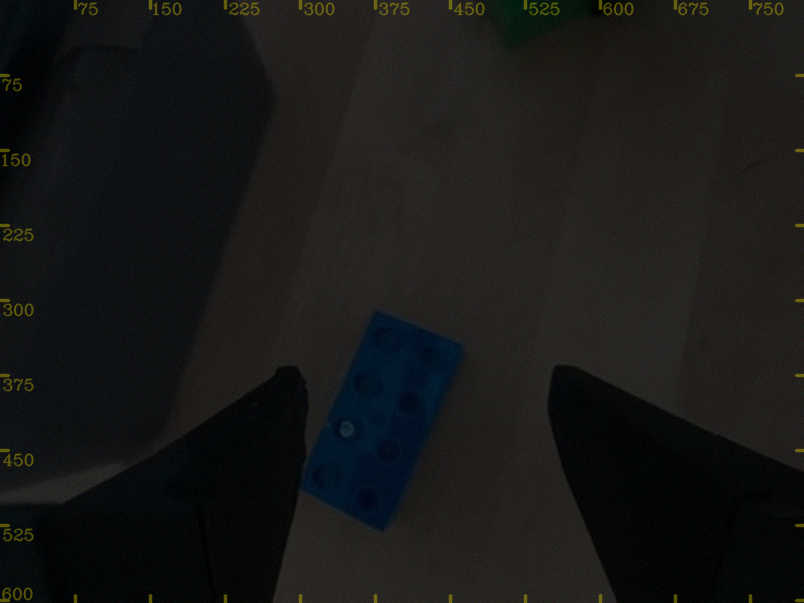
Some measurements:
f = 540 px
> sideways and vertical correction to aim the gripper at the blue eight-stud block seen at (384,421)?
9 millimeters left, 36 millimeters down
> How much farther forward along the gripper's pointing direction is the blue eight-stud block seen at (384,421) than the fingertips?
approximately 51 millimeters
